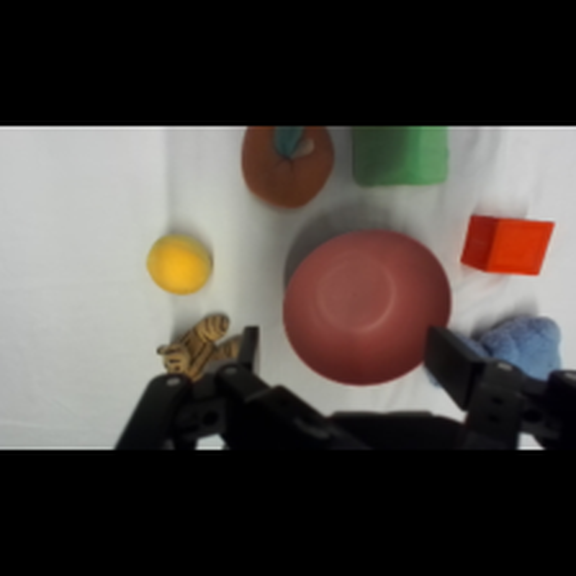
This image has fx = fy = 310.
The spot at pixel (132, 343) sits 0.41m from the camera.
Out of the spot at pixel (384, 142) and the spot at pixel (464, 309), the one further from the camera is the spot at pixel (464, 309).
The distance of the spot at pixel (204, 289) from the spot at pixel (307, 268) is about 0.14m.
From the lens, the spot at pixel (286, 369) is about 0.42m away.
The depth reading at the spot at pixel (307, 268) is 0.33m.
